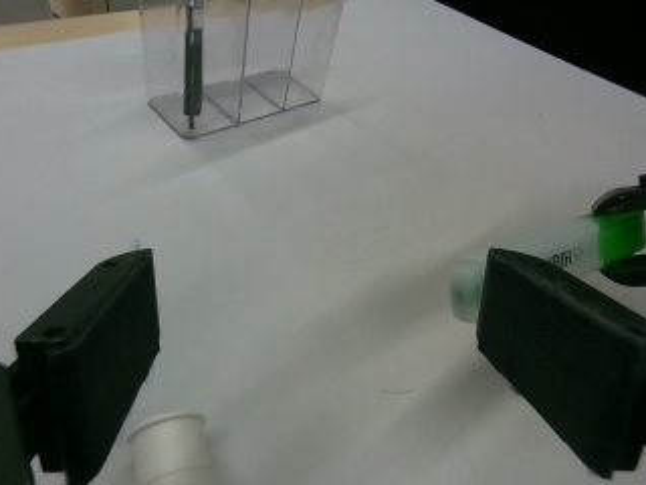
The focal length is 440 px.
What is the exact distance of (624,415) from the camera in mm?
68

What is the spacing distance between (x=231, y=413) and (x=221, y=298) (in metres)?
0.056

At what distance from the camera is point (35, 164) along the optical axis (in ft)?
0.787

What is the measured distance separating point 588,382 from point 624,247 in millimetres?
155

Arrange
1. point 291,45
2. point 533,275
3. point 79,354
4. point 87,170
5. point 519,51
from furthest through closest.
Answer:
point 519,51 → point 291,45 → point 87,170 → point 533,275 → point 79,354

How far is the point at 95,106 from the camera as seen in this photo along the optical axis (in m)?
0.293

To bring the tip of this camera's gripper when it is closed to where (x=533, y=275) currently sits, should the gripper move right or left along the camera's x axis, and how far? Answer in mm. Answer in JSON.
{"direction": "right", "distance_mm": 39}

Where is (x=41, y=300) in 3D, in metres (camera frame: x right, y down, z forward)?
(-0.125, 0.026, 0.182)

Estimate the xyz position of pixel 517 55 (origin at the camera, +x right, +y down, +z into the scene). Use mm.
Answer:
(220, -213, 517)

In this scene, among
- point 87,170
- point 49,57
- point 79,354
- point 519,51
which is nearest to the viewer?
point 79,354

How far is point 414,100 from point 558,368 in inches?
13.68

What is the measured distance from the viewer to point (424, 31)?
521 millimetres

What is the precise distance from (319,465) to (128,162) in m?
0.201

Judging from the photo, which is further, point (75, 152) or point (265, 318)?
point (75, 152)

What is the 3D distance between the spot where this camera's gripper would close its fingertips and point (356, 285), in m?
0.117

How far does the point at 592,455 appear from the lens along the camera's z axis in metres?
0.074

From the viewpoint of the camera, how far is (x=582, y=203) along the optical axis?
0.327 metres

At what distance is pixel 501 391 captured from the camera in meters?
0.203

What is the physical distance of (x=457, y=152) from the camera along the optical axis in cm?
34.1

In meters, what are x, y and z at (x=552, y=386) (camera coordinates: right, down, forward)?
(0.040, 0.026, 0.081)

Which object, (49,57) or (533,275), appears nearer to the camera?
(533,275)

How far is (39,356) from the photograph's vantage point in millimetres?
59

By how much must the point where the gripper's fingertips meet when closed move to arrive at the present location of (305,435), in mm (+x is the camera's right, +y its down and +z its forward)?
(-7, 68, 56)

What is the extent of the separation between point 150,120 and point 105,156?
4.9cm

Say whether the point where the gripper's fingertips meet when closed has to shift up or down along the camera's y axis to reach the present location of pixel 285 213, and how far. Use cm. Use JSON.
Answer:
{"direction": "up", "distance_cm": 2.4}

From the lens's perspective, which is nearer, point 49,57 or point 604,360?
point 604,360

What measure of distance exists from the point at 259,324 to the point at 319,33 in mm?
213
